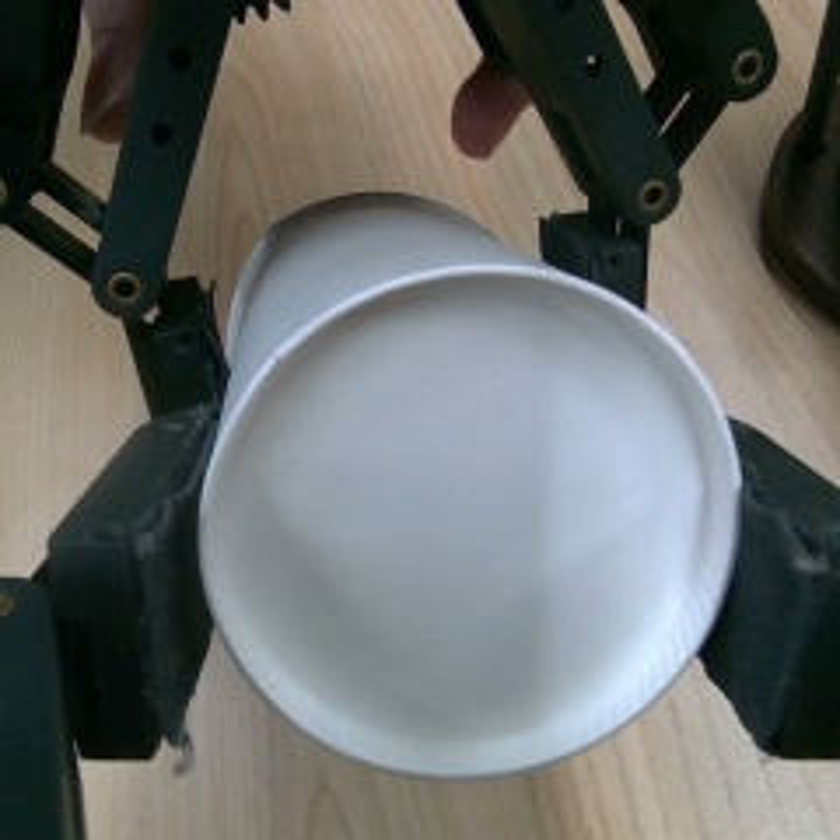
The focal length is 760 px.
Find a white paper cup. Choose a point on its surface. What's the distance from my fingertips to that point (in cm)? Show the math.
Where the fingertips would meet: pixel (436, 464), depth ≈ 11.2 cm
White paper cup: pixel (467, 533), depth ≈ 7.8 cm
Forward = object depth - fingertip depth = 7.8 - 11.2 = -3.4 cm
Right of the fingertips ≈ 0.1 cm
Down from the fingertips ≈ 0.5 cm
Total distance = sqrt(forward^2 + right^2 + down^2) = sqrt((-3.4)^2 + 0.1^2 + 0.5^2) = 3.4 cm
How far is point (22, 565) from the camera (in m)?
0.219
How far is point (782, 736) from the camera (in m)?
0.075
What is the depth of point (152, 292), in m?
0.115
